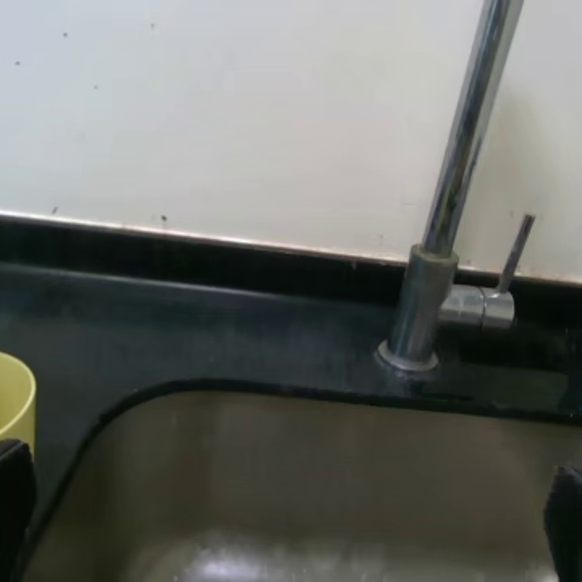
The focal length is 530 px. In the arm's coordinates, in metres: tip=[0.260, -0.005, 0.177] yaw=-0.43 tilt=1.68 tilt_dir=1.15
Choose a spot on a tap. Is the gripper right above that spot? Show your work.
Tap: at (463, 177)
Spot straight below the gripper: below the picture
Offset right in the picture ≈ 0.107 m
Offset up in the picture ≈ 0.320 m
Picture right, in the arm's axes = (cos(yaw), sin(yaw)) = (cos(-0.43), sin(-0.43)) = (0.909, -0.417)
Picture up, in the arm's axes = (-sin(yaw), cos(yaw)) = (0.417, 0.909)
Move = offset right × picture right + offset up × picture up = 0.107 × (0.909, -0.417) + 0.320 × (0.417, 0.909) = (0.231, 0.246) m
Target = tip + move = (0.260, -0.005) + (0.231, 0.246) = (0.491, 0.241) m
Length of the move = √(0.231² + 0.246²) = 0.337 m
Lined up (within 0.02 m)? 0.337 ≥ 0.02, so no
